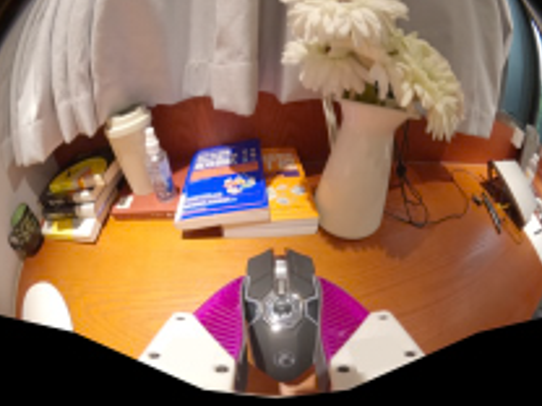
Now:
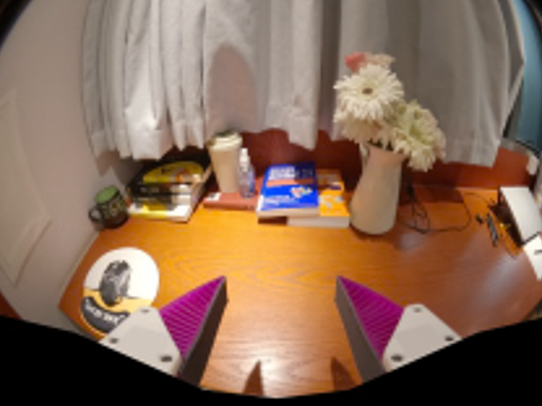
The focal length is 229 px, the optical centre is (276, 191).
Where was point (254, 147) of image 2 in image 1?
[173, 126]
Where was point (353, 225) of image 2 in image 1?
[323, 228]
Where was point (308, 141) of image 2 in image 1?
[242, 102]
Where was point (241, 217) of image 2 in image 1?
[159, 230]
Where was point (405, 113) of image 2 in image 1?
[408, 45]
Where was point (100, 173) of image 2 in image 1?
[13, 188]
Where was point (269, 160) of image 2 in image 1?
[196, 143]
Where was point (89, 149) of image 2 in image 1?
[1, 162]
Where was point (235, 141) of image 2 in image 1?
[138, 119]
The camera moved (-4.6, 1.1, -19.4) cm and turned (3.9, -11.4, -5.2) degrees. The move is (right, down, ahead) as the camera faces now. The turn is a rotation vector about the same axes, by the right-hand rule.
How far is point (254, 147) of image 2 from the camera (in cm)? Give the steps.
In image 1: (173, 126)
Lens distortion: too large to triangulate
Estimated depth ~ 67.0 cm
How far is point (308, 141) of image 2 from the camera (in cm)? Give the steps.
In image 1: (242, 102)
Lens distortion: too large to triangulate
Estimated depth ~ 47.4 cm
